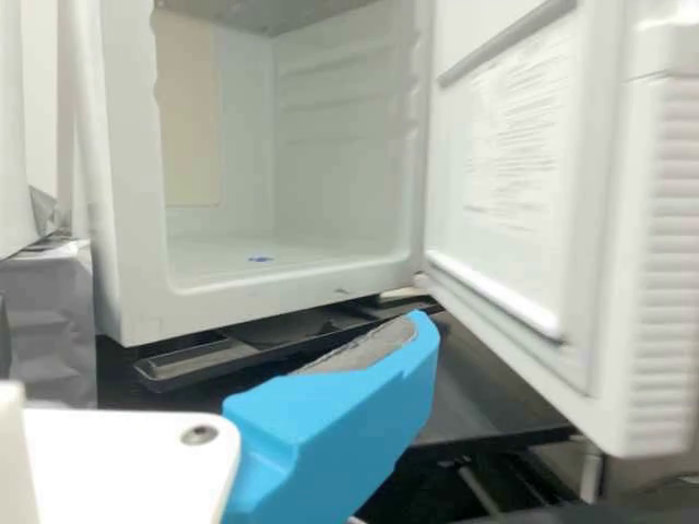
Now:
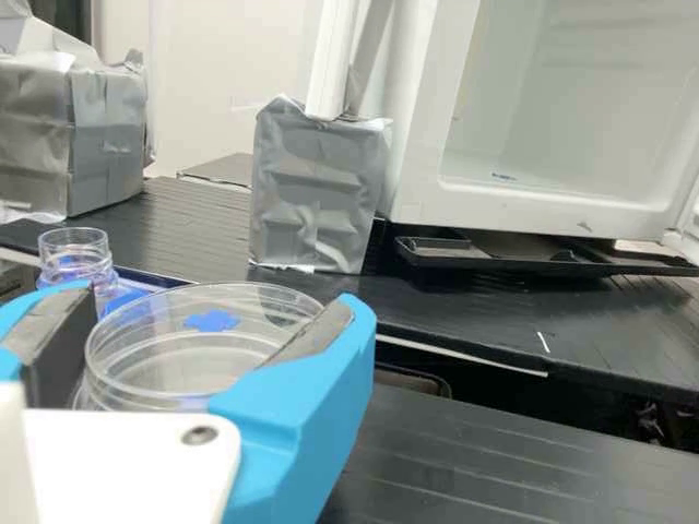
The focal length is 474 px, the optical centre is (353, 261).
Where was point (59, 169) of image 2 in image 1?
out of view
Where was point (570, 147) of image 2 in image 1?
[326, 214]
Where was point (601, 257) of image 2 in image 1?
[369, 313]
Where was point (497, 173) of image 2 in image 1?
[255, 256]
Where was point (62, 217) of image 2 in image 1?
out of view
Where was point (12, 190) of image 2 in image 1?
out of view
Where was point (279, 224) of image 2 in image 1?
out of view
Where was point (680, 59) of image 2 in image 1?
[384, 127]
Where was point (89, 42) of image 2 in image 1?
out of view
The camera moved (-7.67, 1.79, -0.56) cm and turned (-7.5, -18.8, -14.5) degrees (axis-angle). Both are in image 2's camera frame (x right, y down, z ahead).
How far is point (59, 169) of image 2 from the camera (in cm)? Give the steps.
Same point in image 1: out of view, so can't triangulate
Estimated depth ≈ 37.6 cm
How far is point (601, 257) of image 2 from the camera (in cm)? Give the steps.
Same point in image 1: (369, 313)
Lens distortion: small
Corrected for the turn = (369, 313) rotated by (7.5, 18.8, 14.5) degrees = (523, 275)
Disparity in x = 523 − 601 = -78 px
Pixels from centre = 523 − 353 = 170 px
Depth = (focal length × move right − pixels from centre × move ahead) ÷ disparity = (474 × (-7.67) − 170 × (-0.56)) ÷ (-78) = (-3635.58 − (-95.2)) ÷ (-78) = -3540.38 ÷ (-78) = 45.4 cm
